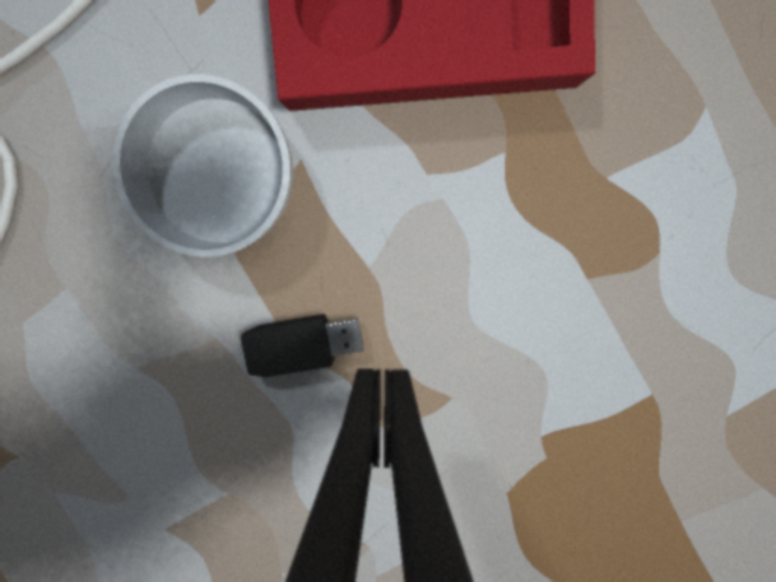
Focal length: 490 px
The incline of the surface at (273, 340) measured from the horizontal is 0°.
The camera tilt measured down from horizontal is 82°.
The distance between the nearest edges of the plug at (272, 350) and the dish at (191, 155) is 3 centimetres.
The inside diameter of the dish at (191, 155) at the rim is 5 centimetres.
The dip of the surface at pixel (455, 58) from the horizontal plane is 0°.
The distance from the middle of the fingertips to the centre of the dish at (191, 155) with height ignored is 9 centimetres.
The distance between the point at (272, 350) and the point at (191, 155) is 7 centimetres.
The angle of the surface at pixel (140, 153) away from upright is 10°.
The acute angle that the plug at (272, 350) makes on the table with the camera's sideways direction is 10°.
